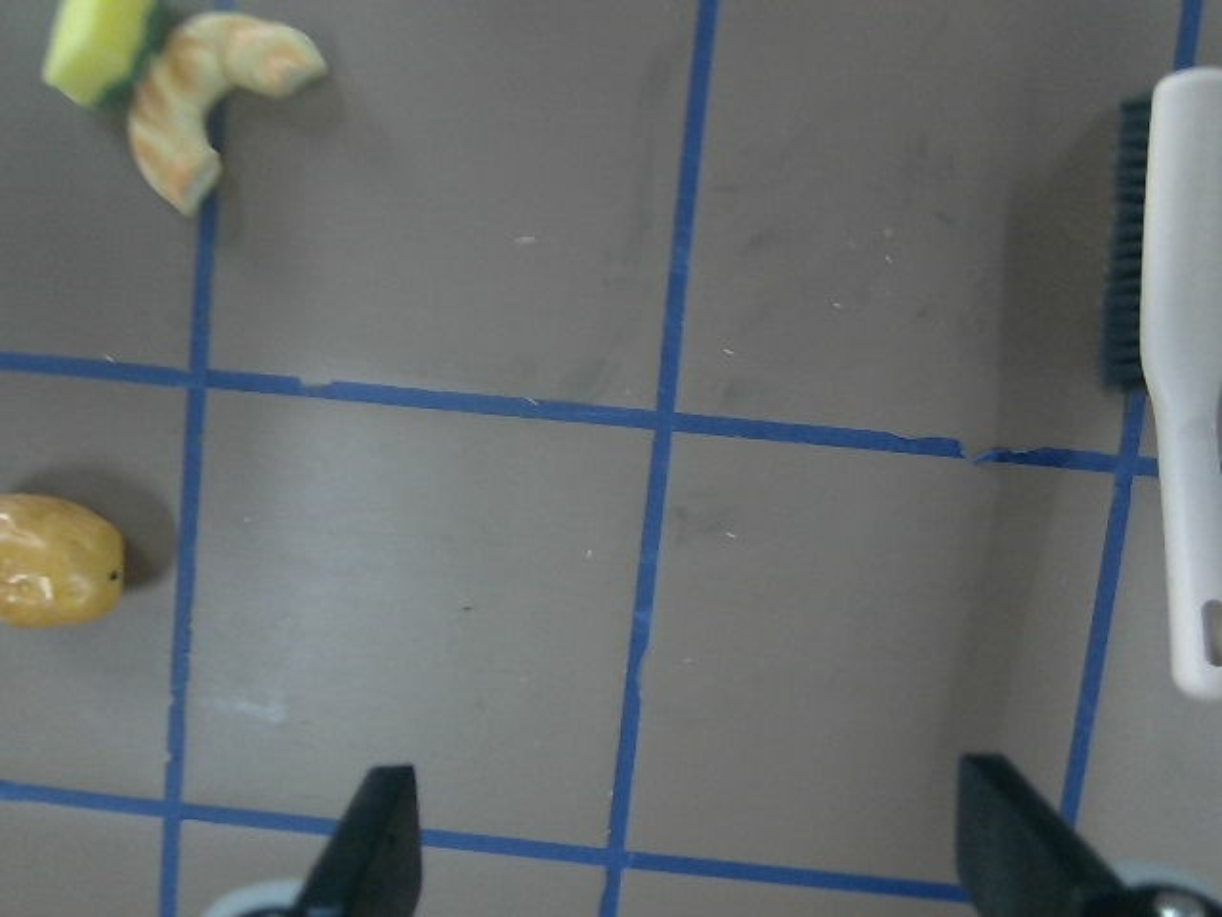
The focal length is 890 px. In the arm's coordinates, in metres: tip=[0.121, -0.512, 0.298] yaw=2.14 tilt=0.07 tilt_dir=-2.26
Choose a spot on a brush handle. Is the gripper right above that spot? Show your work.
Brush handle: pixel (1180, 243)
Where the gripper would land: (655, 547)
Error right in the picture ≈ 0.233 m
Error up in the picture ≈ 0.137 m
Picture right, in the arm's axes = (cos(yaw), sin(yaw)) = (cos(2.14), sin(2.14)) = (-0.539, 0.842)
Picture up, in the arm's axes = (-sin(yaw), cos(yaw)) = (-0.842, -0.539)
Move = error right × picture right + error up × picture up = 0.233 × (-0.539, 0.842) + 0.137 × (-0.842, -0.539) = (-0.241, 0.122) m
New position = tip + move = (0.121, -0.512) + (-0.241, 0.122) = (-0.120, -0.390) m
Distance to move = √((-0.241)² + 0.122²) = 0.270 m
Lined up (within 0.02 m)? 0.270 ≥ 0.02, so no
